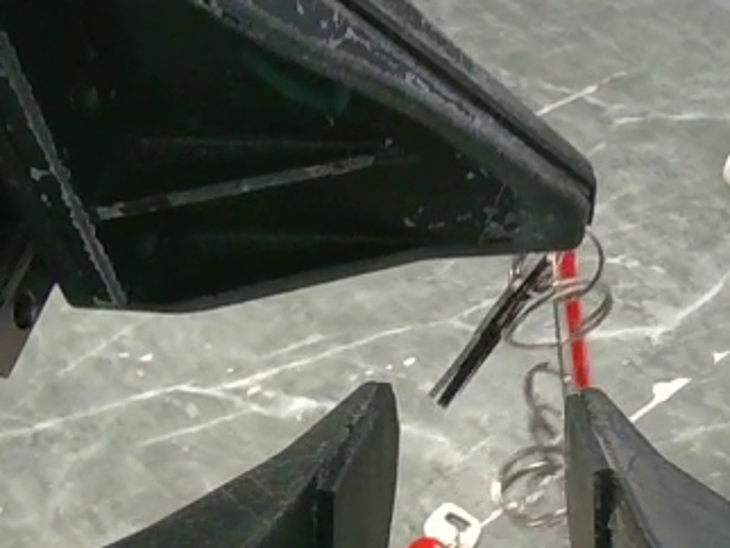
**What is the distance between the camera and point (264, 207)? [cm] Format: JSON**
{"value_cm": 15.5}

**I'd like the distance from the camera to point (561, 180). [cm] Format: JSON**
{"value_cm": 14.8}

**Which one is farther, camera-wise: point (91, 32) or point (606, 476)? Format: JSON**
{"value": "point (91, 32)"}

